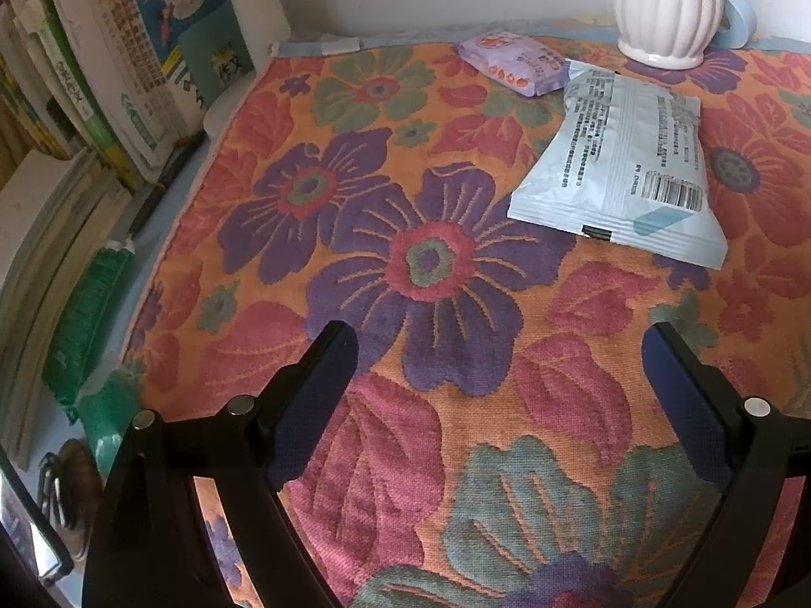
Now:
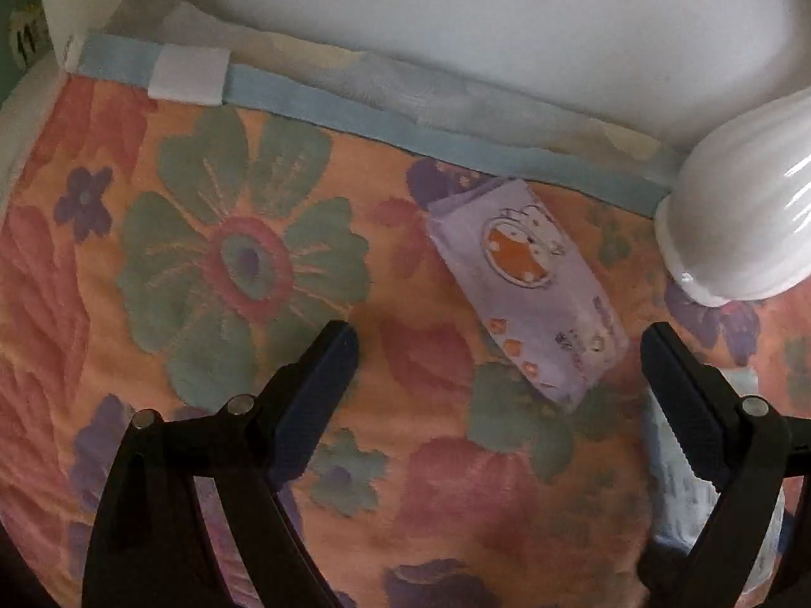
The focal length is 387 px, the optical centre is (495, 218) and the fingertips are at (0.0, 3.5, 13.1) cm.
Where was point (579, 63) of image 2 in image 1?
out of view
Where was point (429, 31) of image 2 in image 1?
[456, 8]
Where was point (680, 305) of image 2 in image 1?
[664, 77]
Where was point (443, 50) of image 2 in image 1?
[468, 16]
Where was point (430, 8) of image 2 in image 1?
out of view
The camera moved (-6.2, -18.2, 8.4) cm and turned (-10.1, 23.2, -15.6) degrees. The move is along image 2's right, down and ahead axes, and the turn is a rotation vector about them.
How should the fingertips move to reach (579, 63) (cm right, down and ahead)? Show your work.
Same point in image 1: out of view, so can't triangulate
Depth: about 20.6 cm
Right of the camera: about 4.8 cm
Down from the camera: about -8.9 cm
Offset = (right, down, depth) - fingertips = (4.8, -8.9, 20.6) - (0.0, 3.5, 13.1) = (4.8, -12.4, 7.5) cm
Between the fingers? no
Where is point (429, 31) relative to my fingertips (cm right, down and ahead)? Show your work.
Same point in image 1: (456, 8)
Lens distortion: too large to triangulate
Depth: about 18.7 cm
Right of the camera: about -3.5 cm
Down from the camera: about -10.0 cm
Offset = (right, down, depth) - fingertips = (-3.5, -10.0, 18.7) - (0.0, 3.5, 13.1) = (-3.5, -13.5, 5.6) cm
Between the fingers? no
